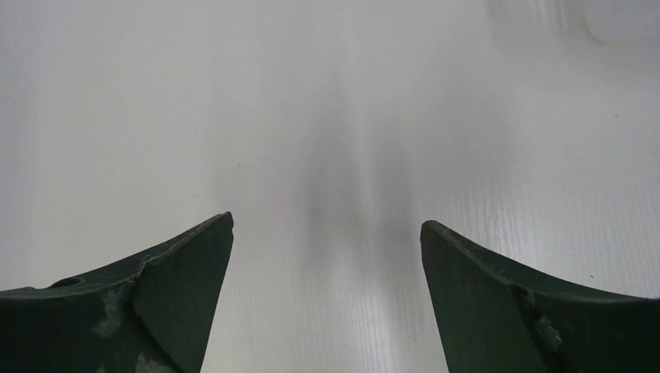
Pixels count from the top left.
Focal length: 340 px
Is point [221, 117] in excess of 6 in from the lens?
yes
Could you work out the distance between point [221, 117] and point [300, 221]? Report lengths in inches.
4.3 in
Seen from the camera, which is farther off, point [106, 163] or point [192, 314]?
point [106, 163]
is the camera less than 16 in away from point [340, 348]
yes
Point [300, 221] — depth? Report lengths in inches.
10.2 in
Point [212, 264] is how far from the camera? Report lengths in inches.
5.0 in
